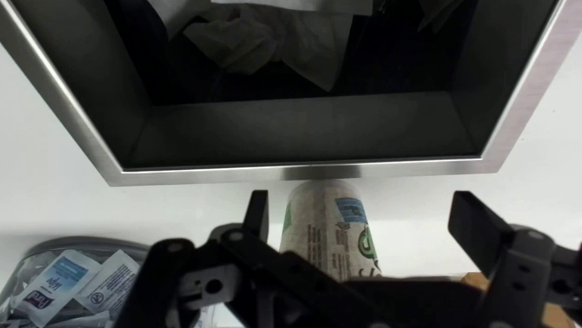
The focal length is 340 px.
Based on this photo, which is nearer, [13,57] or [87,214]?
[13,57]

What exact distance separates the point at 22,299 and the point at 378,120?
1.084ft

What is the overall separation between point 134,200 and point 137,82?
0.094 metres

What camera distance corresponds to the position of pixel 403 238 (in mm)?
312

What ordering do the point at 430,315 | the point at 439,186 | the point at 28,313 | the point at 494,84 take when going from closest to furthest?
1. the point at 430,315
2. the point at 494,84
3. the point at 439,186
4. the point at 28,313

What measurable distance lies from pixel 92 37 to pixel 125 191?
11.3 cm

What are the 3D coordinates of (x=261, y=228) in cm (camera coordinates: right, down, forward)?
(-1.1, 2.5, 12.9)

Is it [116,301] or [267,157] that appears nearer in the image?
[267,157]

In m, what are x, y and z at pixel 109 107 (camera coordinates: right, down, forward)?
(-0.124, -0.039, 0.233)

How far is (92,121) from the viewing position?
0.215m

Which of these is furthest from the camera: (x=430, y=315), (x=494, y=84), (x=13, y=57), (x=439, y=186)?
(x=439, y=186)

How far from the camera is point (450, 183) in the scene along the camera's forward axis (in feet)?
0.821

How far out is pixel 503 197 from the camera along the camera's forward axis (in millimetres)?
263

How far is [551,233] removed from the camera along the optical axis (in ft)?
0.989

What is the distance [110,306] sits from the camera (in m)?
0.291

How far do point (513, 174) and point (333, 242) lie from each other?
0.144 meters

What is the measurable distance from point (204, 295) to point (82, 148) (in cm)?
17.0

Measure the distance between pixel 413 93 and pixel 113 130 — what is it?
22.5cm

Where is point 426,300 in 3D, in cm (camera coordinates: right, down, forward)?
(3.5, 3.5, 8.7)

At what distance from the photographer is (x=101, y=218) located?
0.297 meters

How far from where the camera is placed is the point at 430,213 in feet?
0.921

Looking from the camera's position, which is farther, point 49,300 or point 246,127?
point 49,300

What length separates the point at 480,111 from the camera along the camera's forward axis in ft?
0.739
